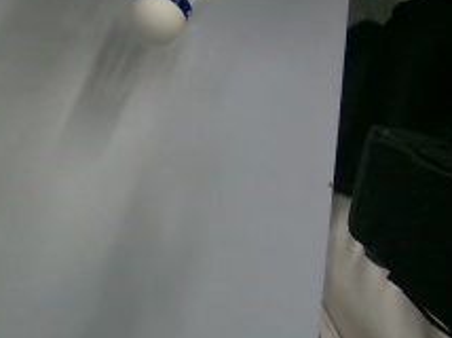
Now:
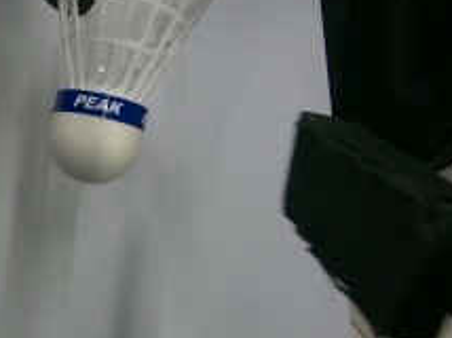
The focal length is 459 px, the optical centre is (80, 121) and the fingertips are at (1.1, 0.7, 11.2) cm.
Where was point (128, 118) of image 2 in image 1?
[181, 5]
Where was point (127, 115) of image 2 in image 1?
[181, 3]
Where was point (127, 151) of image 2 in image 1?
[176, 24]
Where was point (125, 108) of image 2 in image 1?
[181, 0]
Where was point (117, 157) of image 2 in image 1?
[169, 26]
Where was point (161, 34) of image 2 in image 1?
out of view
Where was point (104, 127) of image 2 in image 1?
[166, 4]
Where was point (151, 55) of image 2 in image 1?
out of view
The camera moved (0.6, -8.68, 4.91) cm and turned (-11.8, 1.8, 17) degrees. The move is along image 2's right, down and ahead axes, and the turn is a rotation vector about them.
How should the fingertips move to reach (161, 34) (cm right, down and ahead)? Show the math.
Same point in image 1: out of view, so can't triangulate
Depth ≈ 12.6 cm
Right of the camera = (x - centre x) · depth / focal length = (161 - 80) · 12.6 / 459 = 2.2 cm
Down from the camera = (y - centre y) · depth / focal length = (34 - 121) · 12.6 / 459 = -2.4 cm
From the fingertips = (right, down, depth) - fingertips = (2.2, -2.4, 12.6) - (1.1, 0.7, 11.2) = (1.1, -3.1, 1.4) cm
Between the fingers? no
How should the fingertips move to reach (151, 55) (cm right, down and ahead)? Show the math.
Same point in image 1: out of view, so can't triangulate
Depth ≈ 12.7 cm
Right of the camera = (x - centre x) · depth / focal length = (151 - 80) · 12.7 / 459 = 2.0 cm
Down from the camera = (y - centre y) · depth / focal length = (55 - 121) · 12.7 / 459 = -1.8 cm
From the fingertips = (right, down, depth) - fingertips = (2.0, -1.8, 12.7) - (1.1, 0.7, 11.2) = (0.9, -2.5, 1.5) cm
Between the fingers? no
